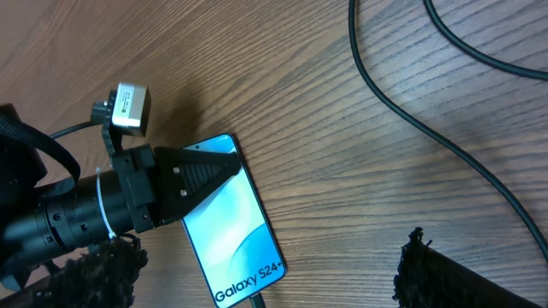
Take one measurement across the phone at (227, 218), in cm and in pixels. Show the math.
Physical size ≈ 8.1 cm
Opposite edges: (187, 235), (262, 205)
Size in the image = √((262 − 187)² + (235 − 205)²) = 81 px
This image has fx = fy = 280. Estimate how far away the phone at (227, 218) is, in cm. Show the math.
Distance from the camera = focal length × physical size / size in the image = 280 × 8.1 / 81 = 28.0 cm
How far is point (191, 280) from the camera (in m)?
0.360
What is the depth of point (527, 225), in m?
0.177
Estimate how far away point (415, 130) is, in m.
0.212
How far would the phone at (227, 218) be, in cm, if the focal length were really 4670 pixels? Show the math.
Distance from the camera = focal length × physical size / size in the image = 4670 × 8.1 / 81 = 467.0 cm
